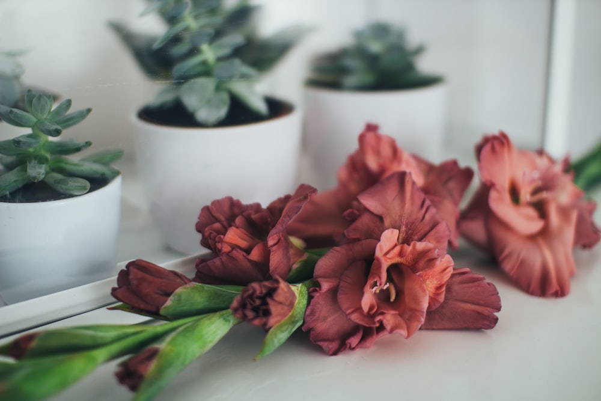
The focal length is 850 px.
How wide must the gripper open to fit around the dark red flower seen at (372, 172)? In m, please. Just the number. 0.091
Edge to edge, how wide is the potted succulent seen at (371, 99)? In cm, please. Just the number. 11.6
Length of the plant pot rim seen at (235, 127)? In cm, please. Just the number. 10.7
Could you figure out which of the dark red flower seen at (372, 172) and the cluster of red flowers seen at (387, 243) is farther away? dark red flower
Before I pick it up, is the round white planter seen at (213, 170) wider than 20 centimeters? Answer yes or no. no
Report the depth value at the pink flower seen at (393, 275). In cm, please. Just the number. 46.4
